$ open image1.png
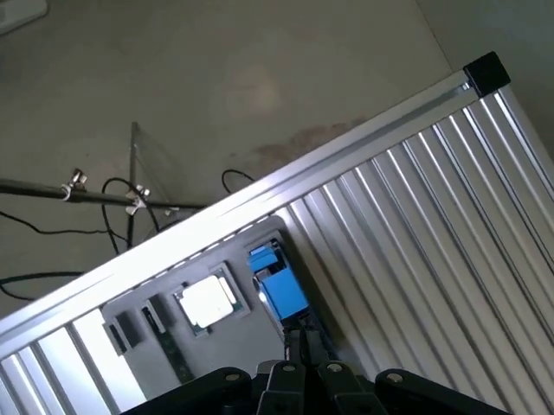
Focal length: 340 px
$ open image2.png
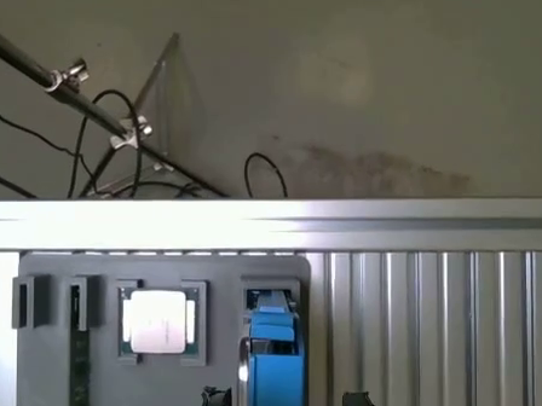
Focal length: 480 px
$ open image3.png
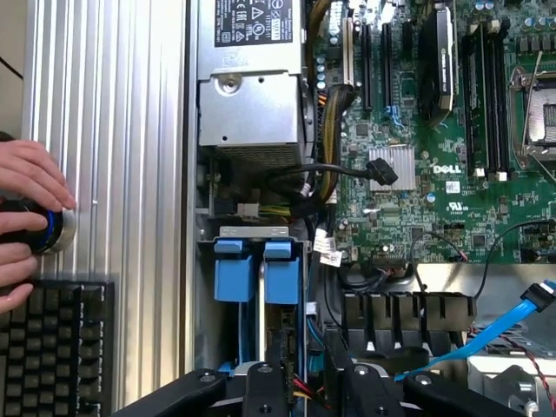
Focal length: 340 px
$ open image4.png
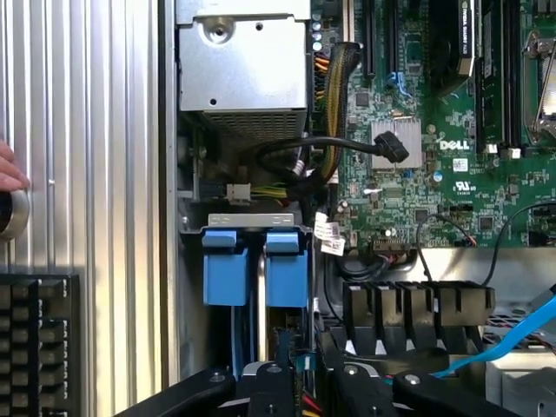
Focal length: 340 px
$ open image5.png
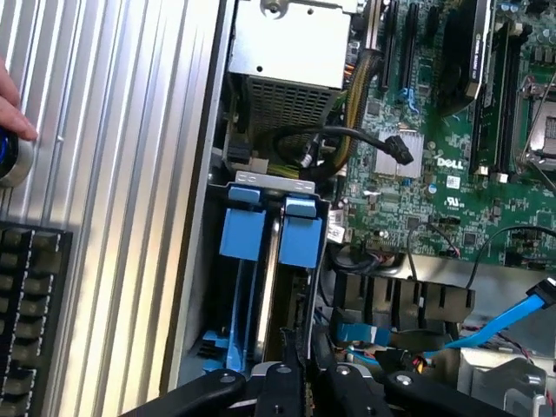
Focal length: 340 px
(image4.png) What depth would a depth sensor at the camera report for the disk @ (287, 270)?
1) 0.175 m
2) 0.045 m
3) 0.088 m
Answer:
1
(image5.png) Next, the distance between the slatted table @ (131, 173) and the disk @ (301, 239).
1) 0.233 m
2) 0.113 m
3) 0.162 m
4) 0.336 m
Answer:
1
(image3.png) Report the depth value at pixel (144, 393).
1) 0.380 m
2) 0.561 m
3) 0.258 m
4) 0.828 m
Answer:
1
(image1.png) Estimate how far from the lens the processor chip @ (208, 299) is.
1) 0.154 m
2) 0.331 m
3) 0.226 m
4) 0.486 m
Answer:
2
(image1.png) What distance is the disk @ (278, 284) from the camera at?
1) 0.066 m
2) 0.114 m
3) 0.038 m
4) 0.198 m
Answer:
4
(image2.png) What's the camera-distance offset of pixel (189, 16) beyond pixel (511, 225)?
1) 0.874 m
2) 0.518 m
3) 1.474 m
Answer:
1
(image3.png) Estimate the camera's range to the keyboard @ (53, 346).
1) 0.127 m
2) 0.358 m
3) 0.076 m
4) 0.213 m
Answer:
2
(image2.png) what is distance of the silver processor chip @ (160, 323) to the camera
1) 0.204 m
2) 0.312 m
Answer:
2
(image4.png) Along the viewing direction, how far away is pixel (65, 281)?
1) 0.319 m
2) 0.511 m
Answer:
1
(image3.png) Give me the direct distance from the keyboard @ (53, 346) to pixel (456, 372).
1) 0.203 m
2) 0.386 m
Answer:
2
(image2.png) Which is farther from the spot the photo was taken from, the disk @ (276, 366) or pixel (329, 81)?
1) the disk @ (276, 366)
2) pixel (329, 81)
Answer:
2
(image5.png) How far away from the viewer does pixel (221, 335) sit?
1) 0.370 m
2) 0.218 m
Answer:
2
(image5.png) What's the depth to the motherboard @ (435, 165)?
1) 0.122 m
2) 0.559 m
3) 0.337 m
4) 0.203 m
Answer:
3
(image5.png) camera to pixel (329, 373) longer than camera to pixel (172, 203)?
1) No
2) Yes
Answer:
1
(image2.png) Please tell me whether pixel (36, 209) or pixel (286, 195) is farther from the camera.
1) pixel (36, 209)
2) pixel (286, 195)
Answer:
2
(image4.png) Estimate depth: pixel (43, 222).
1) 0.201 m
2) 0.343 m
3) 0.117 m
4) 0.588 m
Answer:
2
